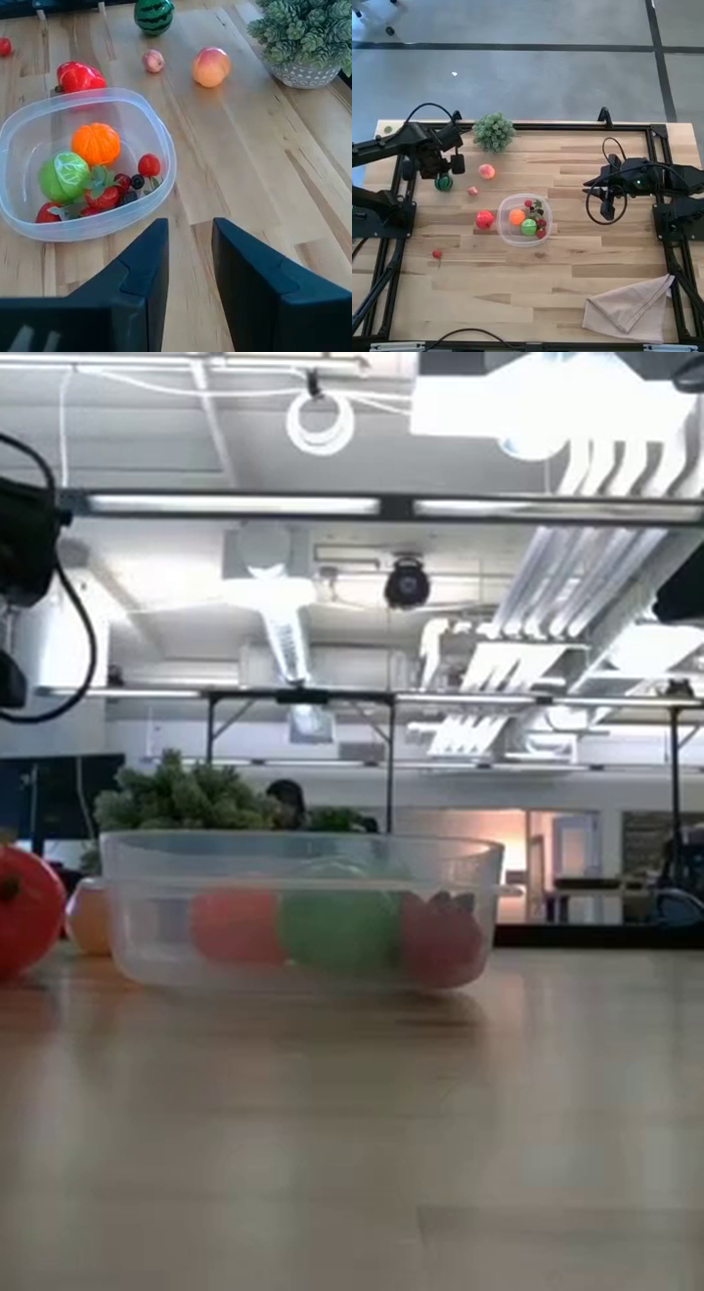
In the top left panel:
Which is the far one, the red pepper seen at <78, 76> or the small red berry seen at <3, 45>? small red berry
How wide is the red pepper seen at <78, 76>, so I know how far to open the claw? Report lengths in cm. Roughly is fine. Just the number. 5
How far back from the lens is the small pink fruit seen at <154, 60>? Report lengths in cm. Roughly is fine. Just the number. 45
